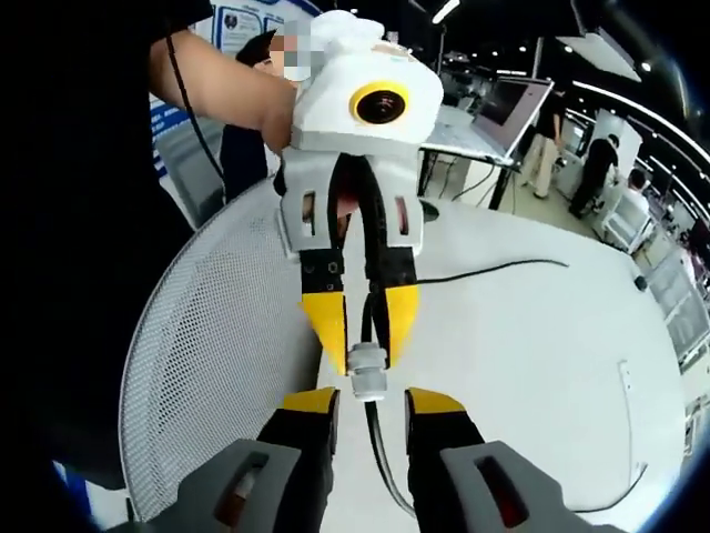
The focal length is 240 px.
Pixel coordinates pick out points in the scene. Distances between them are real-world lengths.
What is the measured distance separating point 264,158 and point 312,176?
20.94 inches

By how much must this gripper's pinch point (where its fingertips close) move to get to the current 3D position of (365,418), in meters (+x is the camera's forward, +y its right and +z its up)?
(0.096, -0.003, -0.092)

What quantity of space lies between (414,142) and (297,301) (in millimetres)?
244

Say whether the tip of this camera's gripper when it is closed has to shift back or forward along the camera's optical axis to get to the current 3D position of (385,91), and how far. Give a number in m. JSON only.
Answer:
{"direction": "back", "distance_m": 0.050}

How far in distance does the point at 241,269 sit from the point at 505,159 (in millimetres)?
546

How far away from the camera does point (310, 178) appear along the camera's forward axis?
0.379ft

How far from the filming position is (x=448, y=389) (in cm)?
24.5

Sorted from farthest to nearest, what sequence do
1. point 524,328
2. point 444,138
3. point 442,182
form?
point 442,182, point 444,138, point 524,328

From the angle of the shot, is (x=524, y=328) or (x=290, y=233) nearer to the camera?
(x=290, y=233)

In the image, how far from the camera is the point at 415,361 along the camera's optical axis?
270 mm

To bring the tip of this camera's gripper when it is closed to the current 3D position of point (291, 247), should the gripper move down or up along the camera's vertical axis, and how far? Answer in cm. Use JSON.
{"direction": "up", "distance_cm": 7.6}

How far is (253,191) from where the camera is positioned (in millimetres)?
245

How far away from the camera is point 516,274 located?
0.379 metres

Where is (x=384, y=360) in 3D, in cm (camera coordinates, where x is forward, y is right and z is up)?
(11.8, 1.1, -4.4)

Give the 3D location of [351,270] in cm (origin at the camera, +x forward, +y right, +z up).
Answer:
(36.6, -2.1, 0.9)

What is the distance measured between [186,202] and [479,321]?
2.761ft

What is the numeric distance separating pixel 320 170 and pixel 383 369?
11.1 centimetres

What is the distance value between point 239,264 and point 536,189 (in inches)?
148.85

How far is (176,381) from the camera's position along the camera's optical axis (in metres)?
0.126

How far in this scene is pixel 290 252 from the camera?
0.112 meters

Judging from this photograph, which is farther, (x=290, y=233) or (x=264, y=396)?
(x=264, y=396)

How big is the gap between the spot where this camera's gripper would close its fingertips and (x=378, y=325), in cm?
3.4

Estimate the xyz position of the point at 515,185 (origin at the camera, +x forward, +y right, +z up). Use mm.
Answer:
(2575, 2073, 1235)

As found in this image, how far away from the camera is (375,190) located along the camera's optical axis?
130 mm

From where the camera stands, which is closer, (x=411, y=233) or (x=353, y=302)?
(x=411, y=233)

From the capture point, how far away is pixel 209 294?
0.619ft

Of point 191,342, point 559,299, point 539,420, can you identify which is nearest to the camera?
point 191,342
